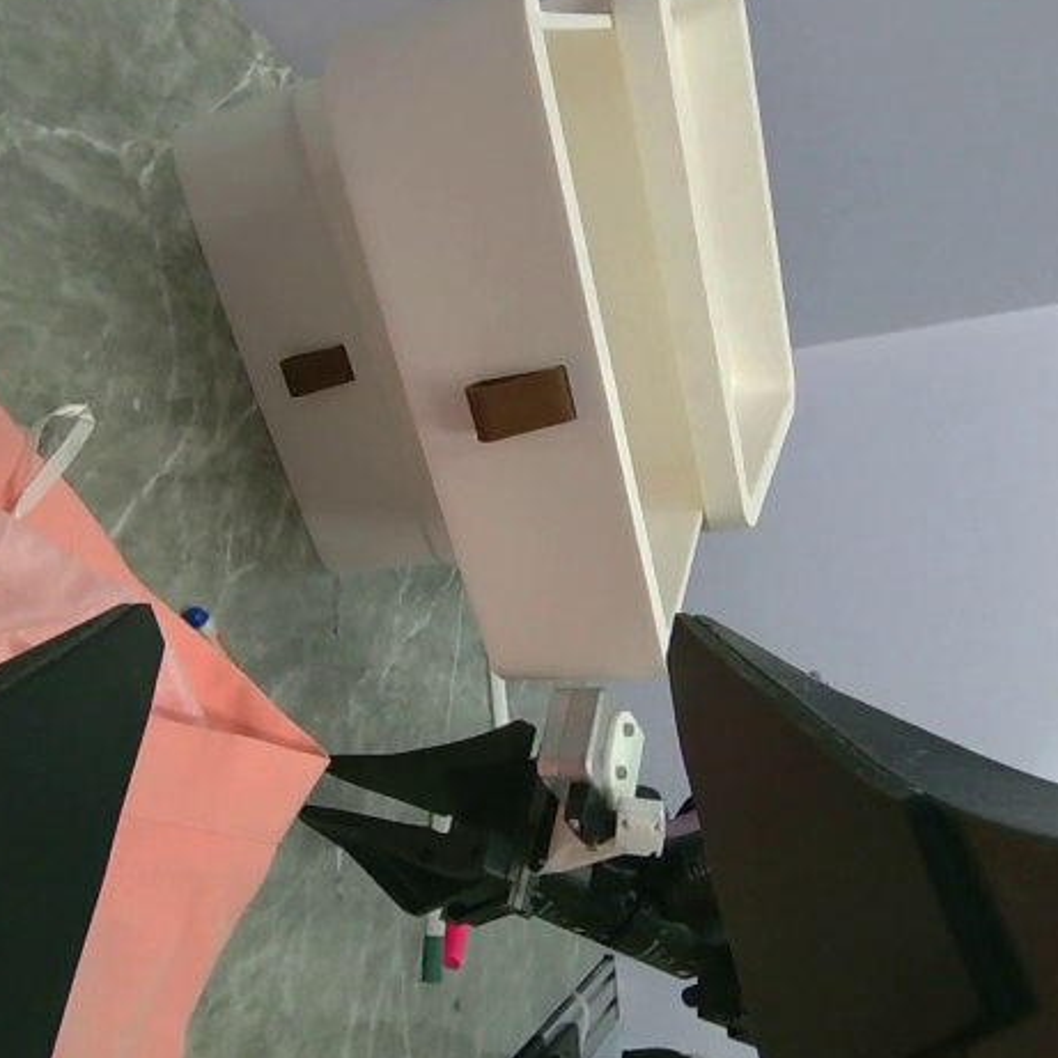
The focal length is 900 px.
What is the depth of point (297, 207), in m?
0.443
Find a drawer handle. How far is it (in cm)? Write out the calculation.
Location: (512, 402)
Edge pixels: (473, 415), (569, 391)
Size in pixels = √((569 - 473)² + (415 - 391)²) = 99 px
True size ≈ 3.5 cm
Depth = focal length × true size / size in pixels = 900 × 3.5 / 99 = 31.8 cm
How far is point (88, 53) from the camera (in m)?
0.411
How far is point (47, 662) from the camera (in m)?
0.114
